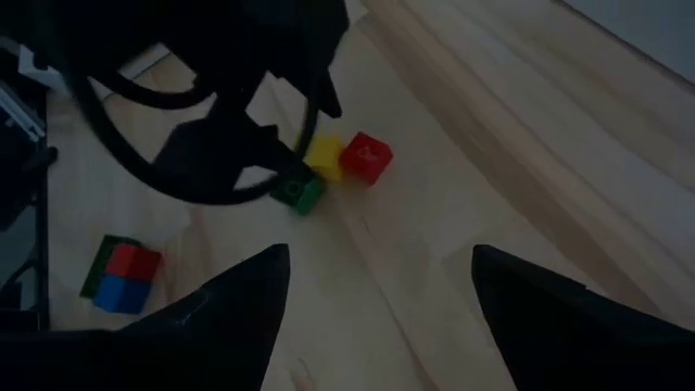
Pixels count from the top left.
Question: Splitting the picture with one vertical line so the small yellow brick at pixel <324, 151> and the small red brick at pixel <134, 262> land on different sides, which side gets the small yellow brick at pixel <324, 151>: left or right?
Answer: right

Question: Should a centred tool travel towards or away from the left side of the frame to grab the small red brick at pixel <134, 262>?
Answer: towards

